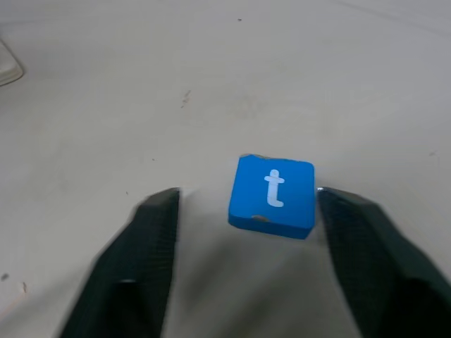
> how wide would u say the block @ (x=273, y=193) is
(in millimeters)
Somewhere near 31 mm.
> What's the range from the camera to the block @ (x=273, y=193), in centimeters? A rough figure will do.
Close to 11 cm.
